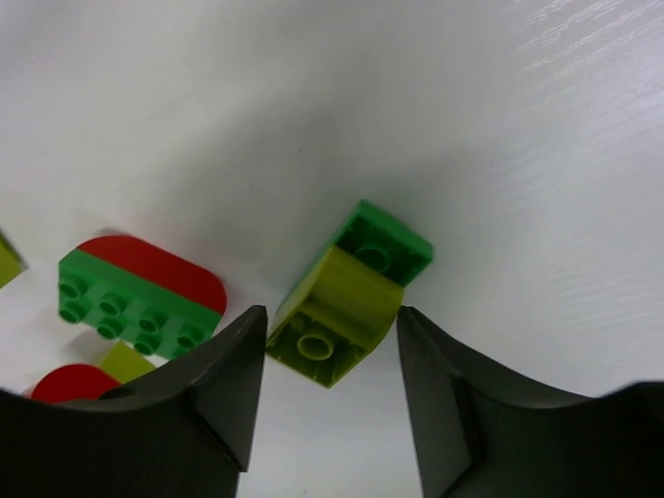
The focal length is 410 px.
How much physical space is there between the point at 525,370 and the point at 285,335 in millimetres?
106

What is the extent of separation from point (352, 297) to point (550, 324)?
0.279 ft

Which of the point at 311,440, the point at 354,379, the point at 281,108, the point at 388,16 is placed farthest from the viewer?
the point at 311,440

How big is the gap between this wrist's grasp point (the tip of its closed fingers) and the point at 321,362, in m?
0.019

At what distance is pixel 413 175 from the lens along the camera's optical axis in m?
0.134

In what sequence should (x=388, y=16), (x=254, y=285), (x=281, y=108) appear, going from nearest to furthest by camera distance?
1. (x=388, y=16)
2. (x=281, y=108)
3. (x=254, y=285)

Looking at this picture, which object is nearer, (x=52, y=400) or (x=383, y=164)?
(x=383, y=164)

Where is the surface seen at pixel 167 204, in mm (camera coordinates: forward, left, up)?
(160, 68, 19)

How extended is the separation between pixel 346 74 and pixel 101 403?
103mm

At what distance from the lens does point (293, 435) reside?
0.794ft

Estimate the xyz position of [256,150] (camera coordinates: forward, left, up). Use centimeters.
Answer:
(13.9, 2.8, 3.5)

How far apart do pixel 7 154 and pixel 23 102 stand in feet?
0.090

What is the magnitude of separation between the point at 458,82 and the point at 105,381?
211 mm

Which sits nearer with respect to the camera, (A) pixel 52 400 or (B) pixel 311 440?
(A) pixel 52 400

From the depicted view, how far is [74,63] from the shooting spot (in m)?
0.133

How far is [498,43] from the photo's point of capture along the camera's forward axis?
108mm

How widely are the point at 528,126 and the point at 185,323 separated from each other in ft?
0.451

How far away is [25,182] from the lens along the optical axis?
166 millimetres

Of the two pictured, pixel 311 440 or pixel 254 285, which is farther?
pixel 311 440

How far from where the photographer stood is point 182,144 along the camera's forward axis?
0.143m

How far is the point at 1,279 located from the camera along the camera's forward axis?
0.190m

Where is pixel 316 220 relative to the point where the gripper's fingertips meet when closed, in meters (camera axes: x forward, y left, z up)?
(0.002, 0.006, 0.034)

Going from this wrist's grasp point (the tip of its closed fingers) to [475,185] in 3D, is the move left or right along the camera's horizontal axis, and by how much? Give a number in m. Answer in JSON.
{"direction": "right", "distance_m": 0.047}

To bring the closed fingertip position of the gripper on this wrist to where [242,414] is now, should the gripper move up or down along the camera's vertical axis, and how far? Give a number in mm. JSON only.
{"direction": "down", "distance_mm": 20}

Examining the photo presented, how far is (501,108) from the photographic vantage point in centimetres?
11.8

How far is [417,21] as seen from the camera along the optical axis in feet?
0.357

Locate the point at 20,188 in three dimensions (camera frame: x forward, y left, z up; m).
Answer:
(0.169, 0.134, 0.028)
